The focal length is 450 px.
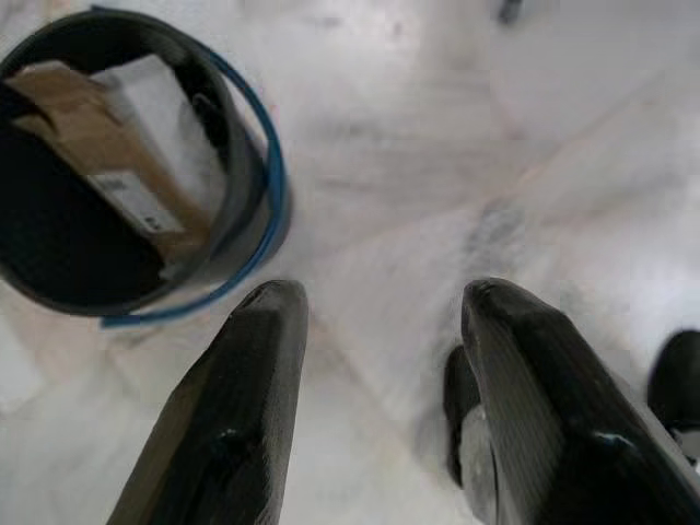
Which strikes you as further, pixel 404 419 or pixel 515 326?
pixel 404 419

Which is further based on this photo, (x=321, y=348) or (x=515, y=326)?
(x=321, y=348)

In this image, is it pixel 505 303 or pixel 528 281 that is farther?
pixel 528 281

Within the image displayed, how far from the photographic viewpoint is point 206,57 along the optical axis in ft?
1.192

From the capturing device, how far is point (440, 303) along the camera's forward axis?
2.020 ft

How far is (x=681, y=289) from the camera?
59.0 centimetres

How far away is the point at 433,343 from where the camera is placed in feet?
2.016

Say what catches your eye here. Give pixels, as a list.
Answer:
- rubbish bin [257, 208]

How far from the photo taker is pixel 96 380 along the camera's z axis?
666 millimetres

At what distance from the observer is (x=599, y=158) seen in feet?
2.012

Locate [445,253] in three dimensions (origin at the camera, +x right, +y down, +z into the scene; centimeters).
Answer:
(12.4, -0.8, 62.0)

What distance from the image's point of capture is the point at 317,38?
65.3 centimetres

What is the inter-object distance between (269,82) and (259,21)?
9.7 cm

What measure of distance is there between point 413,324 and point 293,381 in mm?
550

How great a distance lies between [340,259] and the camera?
0.633m

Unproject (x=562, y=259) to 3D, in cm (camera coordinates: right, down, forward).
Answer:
(28.3, 0.1, 61.0)

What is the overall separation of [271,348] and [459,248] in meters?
0.572

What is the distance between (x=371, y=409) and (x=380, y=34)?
1.766 ft
